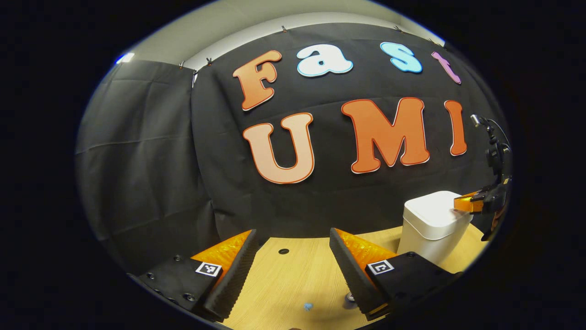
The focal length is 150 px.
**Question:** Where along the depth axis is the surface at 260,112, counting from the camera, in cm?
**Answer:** 59.2

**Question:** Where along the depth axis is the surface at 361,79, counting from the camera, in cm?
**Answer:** 43.5

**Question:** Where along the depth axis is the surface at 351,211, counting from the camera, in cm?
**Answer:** 55.2

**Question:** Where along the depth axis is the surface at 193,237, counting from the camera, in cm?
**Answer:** 51.6

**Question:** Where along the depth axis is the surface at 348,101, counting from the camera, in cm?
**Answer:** 47.1

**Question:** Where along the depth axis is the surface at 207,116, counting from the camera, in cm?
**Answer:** 65.4

